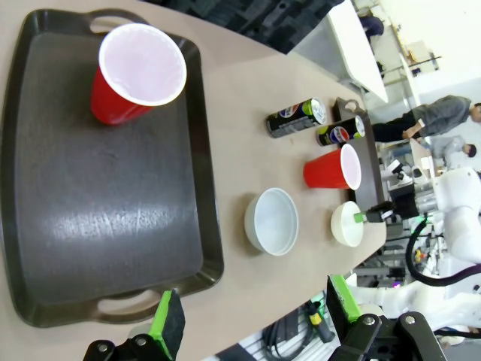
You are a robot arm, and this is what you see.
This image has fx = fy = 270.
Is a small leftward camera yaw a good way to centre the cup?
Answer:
Yes
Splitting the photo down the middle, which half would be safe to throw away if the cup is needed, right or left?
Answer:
Right
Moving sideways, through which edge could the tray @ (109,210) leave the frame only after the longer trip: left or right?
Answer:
Right
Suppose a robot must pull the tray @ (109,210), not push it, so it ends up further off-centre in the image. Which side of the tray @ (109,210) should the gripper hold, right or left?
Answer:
Left
